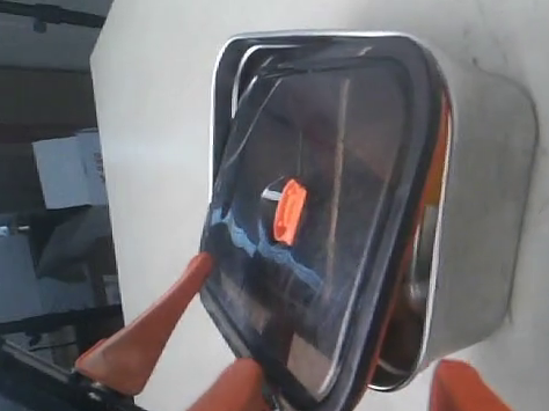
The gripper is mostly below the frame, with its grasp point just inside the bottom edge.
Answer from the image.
What lateral offset do the fingertips have to make up to be aligned with the steel lunch box located at 483,206?
[A] right by 2.2 inches [B] left by 2.2 inches
=> [A] right by 2.2 inches
In a straight line, how far is the dark translucent lid located at 319,217 from the fingertips?
[A] 2.3 inches [B] 1.1 inches [C] 4.8 inches
=> [C] 4.8 inches
From the hand camera, give the steel lunch box located at 483,206's vertical offset from the gripper centerline.
=> Up by 0.3 inches
